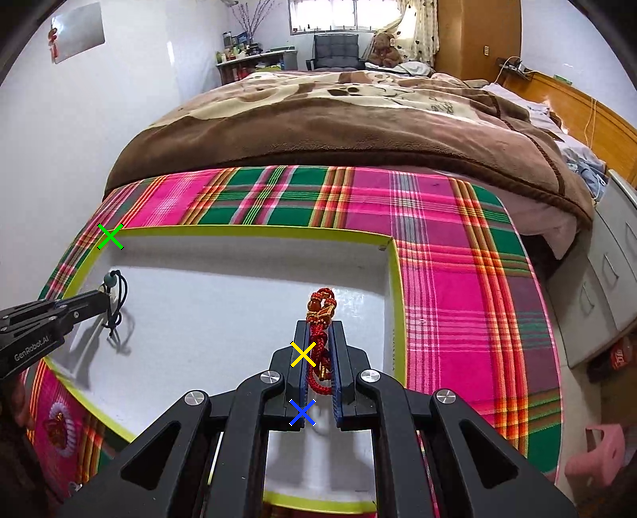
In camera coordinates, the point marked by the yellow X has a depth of ninety-one millimetres.
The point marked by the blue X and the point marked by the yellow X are twenty-nine millimetres apart.
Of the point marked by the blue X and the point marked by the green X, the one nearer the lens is the point marked by the blue X.
